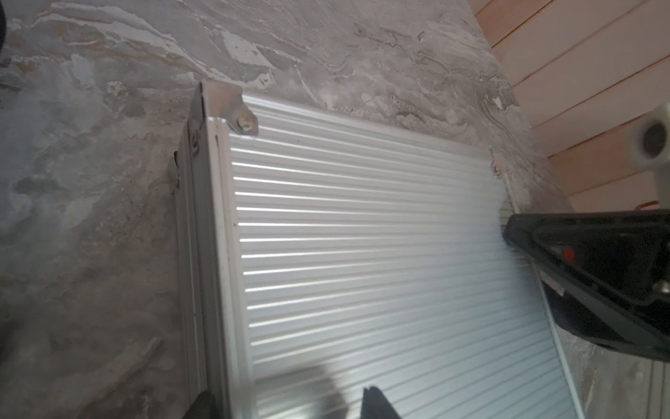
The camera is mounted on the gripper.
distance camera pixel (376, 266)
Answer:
4.7 inches
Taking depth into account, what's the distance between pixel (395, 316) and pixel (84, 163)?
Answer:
5.7 inches
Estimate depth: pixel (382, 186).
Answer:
5.5 inches
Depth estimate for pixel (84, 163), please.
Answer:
4.7 inches
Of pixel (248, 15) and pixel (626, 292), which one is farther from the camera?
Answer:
pixel (248, 15)
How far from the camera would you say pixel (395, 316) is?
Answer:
4.6 inches
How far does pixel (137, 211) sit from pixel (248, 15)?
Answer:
5.9 inches
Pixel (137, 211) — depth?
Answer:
5.1 inches
